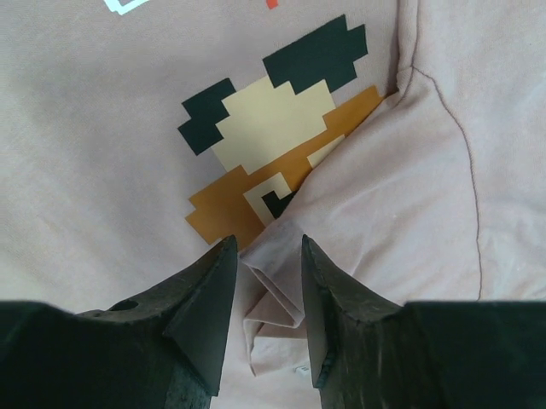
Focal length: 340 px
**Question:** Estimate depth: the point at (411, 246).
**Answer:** 21.7 centimeters

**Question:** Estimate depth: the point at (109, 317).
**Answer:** 6.3 centimeters

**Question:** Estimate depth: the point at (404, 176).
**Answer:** 17.9 centimeters

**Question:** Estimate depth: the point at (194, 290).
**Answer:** 8.6 centimeters

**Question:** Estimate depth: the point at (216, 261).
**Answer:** 11.0 centimeters

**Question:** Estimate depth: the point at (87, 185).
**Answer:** 13.1 centimeters

